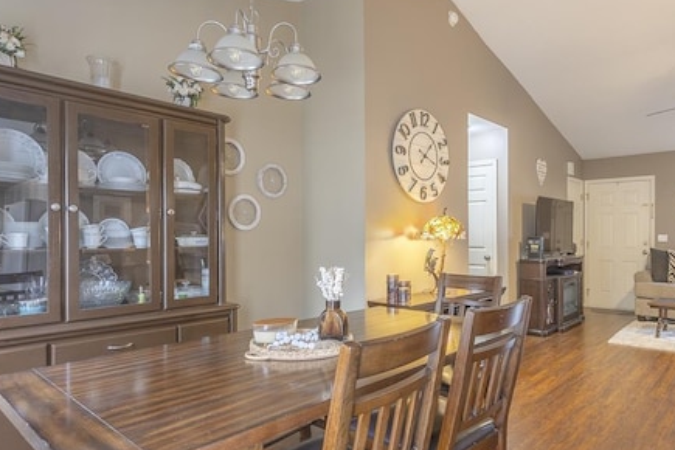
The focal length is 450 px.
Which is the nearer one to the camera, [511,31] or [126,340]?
[126,340]

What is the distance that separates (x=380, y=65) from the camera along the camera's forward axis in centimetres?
353

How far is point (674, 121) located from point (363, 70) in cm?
486

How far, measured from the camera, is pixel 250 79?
1965 millimetres

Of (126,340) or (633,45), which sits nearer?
(126,340)

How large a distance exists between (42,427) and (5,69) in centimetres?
178

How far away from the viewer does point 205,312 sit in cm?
277

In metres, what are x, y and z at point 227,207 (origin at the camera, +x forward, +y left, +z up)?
(3.35, 0.76, 0.12)

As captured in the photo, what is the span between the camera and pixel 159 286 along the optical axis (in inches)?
105

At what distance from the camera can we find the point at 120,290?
2587mm

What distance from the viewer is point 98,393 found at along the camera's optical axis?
4.32ft

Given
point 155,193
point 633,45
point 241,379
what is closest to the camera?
point 241,379

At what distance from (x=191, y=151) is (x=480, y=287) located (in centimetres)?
192

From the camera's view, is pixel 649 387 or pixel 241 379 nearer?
pixel 241 379

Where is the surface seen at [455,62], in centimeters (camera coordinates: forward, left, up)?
(430, -117, 159)

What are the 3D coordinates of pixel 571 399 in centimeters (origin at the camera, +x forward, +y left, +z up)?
(311, -177, -132)

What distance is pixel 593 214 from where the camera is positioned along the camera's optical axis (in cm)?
699

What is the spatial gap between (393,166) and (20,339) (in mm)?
2512

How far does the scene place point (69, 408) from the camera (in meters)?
1.20

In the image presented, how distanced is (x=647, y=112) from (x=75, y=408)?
21.9 ft

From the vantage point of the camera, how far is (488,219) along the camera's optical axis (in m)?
5.21

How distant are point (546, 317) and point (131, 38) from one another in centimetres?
486

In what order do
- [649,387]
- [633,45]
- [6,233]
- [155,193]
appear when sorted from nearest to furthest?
[6,233] < [155,193] < [649,387] < [633,45]
